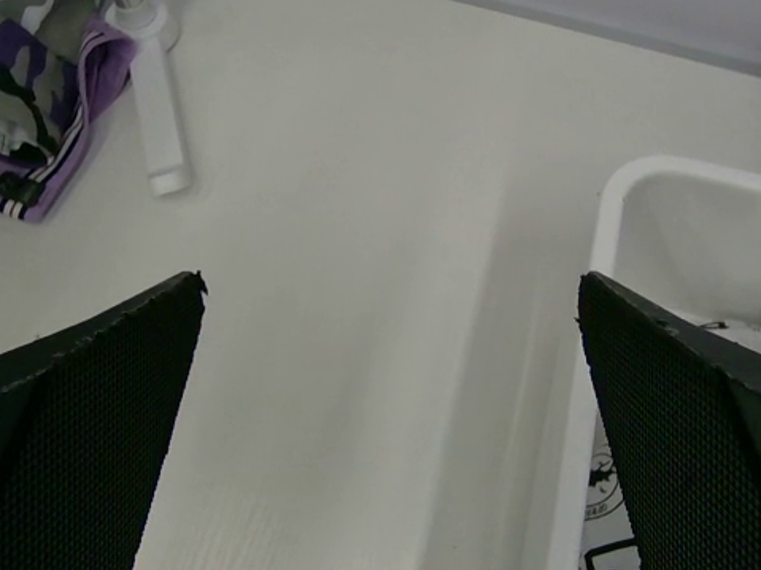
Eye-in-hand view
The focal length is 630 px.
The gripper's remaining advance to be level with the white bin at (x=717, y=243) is fourteen centimetres.
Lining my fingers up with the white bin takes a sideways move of nineteen centimetres right.
